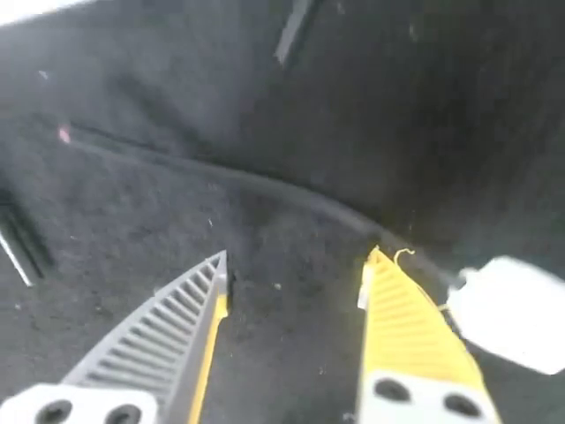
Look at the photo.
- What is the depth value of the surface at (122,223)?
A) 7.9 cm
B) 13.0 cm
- B
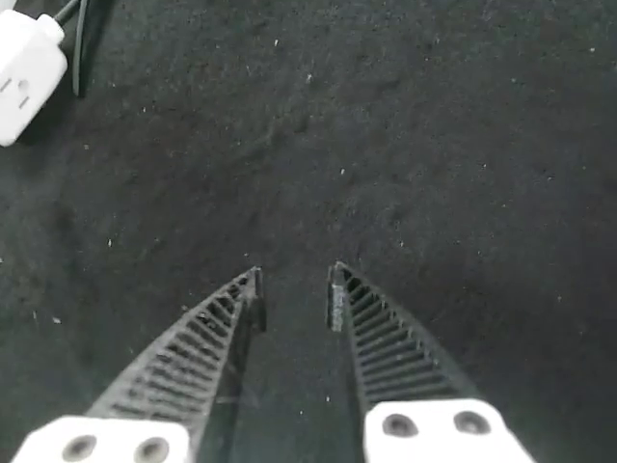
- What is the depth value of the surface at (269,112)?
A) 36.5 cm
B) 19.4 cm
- B
